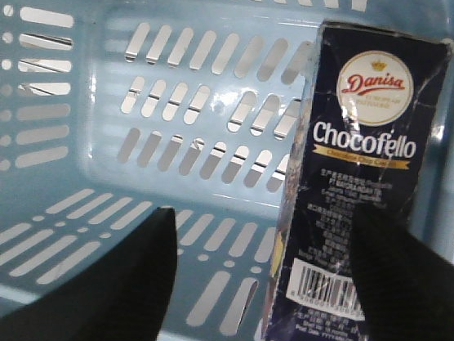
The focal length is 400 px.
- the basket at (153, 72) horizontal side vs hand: left
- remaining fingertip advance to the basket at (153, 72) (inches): 8.3
